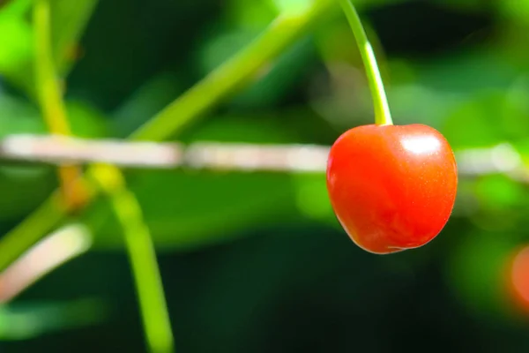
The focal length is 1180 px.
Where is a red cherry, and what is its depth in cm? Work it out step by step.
Pixel: (391, 185)
Edges: (327, 164), (453, 205)
Span in pixels = √((453 - 327)² + (205 - 164)²) = 133 px
Actual span ≈ 2.0 cm
Distance = focal length · actual span / span in pixels = 1180 · 2.0 / 133 = 17.7 cm
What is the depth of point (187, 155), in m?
0.210
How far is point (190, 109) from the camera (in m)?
0.227
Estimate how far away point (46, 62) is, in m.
0.223
